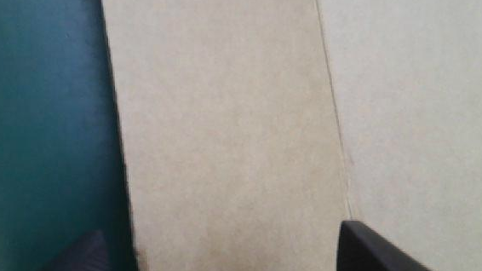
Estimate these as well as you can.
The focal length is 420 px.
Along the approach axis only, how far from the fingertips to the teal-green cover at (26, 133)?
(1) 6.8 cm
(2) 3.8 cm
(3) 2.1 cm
(2)
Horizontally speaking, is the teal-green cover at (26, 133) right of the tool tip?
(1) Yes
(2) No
(2)
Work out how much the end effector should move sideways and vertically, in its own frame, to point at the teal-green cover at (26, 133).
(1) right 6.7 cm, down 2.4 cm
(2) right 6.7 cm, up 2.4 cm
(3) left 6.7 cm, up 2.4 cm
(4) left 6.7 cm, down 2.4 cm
(3)
